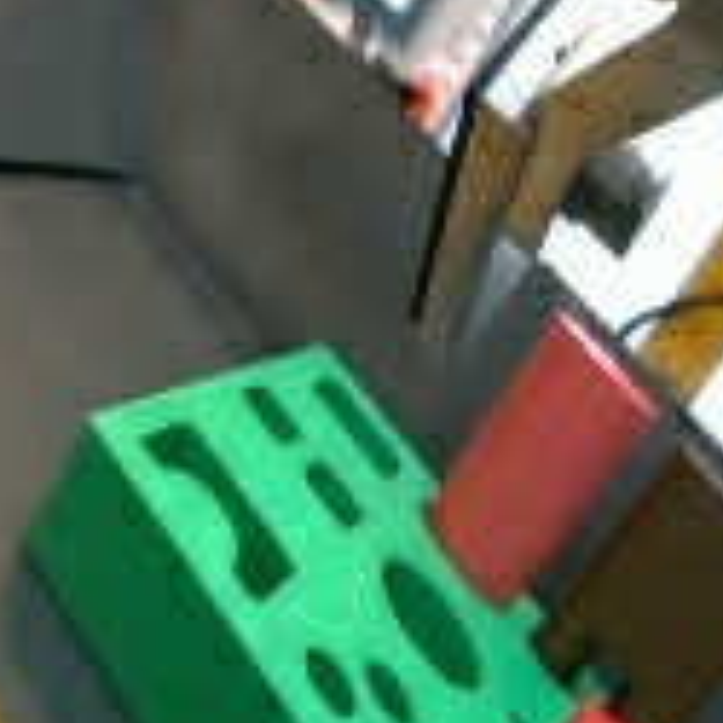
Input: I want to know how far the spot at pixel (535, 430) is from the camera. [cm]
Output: 44.0 cm
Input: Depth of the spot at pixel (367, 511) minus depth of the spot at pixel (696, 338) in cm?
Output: -17.9 cm
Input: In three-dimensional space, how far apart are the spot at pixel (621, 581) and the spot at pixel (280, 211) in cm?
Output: 27.3 cm
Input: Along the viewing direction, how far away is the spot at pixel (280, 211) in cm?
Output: 59.9 cm
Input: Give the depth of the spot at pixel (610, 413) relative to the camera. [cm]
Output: 43.0 cm
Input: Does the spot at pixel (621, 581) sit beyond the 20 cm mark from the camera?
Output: yes
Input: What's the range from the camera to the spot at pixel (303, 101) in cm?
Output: 59.5 cm
